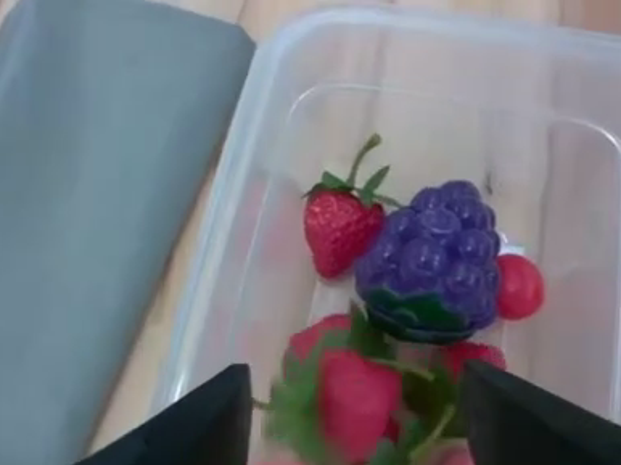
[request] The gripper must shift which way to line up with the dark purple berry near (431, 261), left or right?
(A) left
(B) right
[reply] B
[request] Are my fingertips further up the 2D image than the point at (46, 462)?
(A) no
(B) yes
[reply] B
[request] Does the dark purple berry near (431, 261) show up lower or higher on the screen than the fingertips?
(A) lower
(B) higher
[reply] B
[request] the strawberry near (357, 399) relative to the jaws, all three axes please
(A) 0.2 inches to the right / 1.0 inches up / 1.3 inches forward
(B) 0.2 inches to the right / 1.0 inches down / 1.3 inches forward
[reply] B
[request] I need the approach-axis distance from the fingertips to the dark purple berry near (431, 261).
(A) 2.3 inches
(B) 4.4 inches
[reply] A
